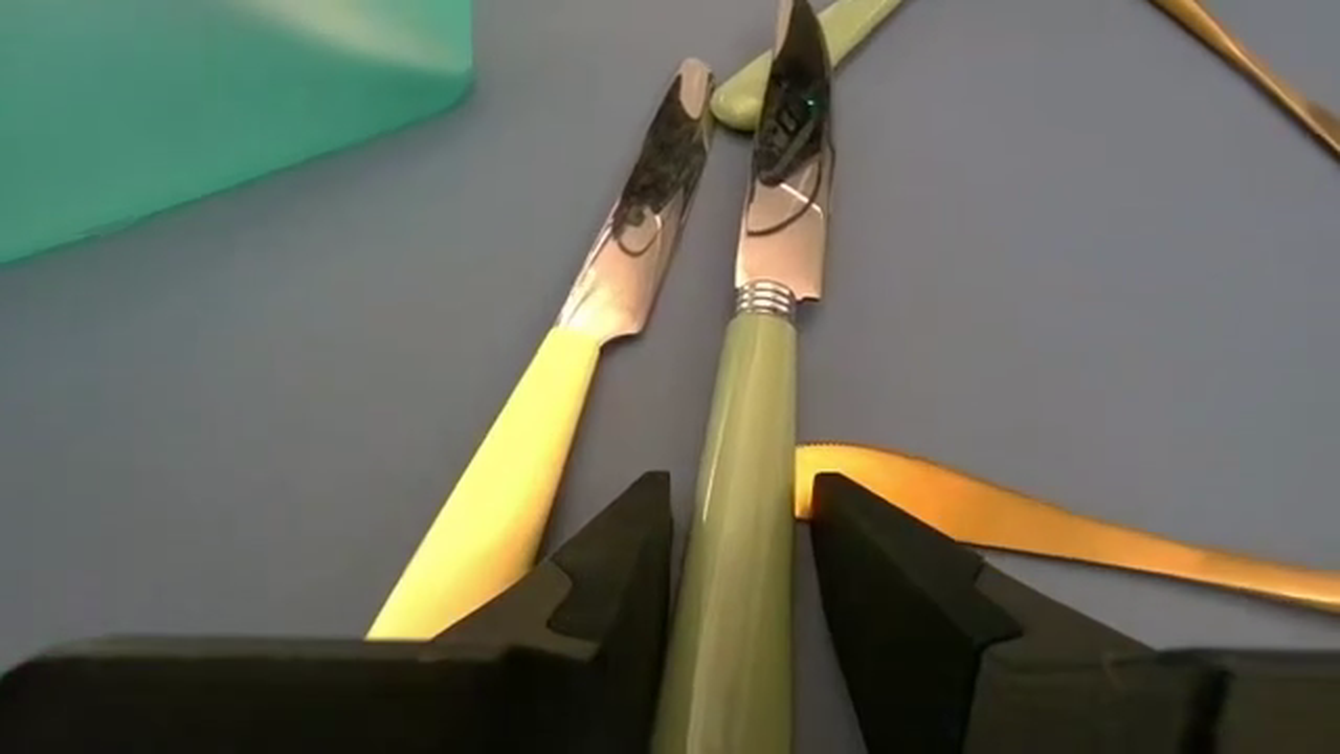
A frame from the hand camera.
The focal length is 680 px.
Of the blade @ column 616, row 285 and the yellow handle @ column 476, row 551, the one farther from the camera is the blade.
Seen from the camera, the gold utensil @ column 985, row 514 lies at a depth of 10.2 cm.
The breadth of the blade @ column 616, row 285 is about 1.3 cm.
